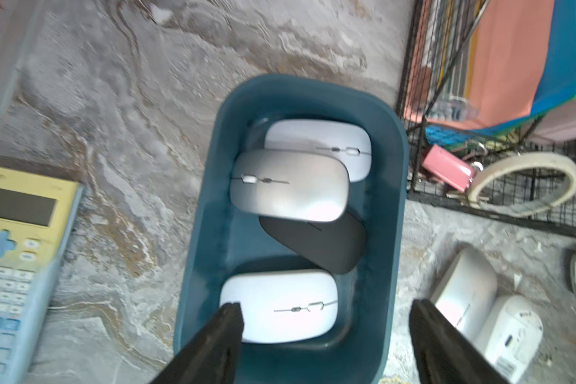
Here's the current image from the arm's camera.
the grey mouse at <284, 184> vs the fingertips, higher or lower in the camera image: higher
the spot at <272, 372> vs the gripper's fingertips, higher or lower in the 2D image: lower
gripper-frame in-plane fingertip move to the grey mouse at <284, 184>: left 3.6 cm, down 2.3 cm
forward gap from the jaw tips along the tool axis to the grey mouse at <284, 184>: 12.6 cm
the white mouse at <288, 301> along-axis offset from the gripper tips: 9.2 cm
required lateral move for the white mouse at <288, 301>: left
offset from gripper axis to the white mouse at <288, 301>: left 3.4 cm, down 11.9 cm
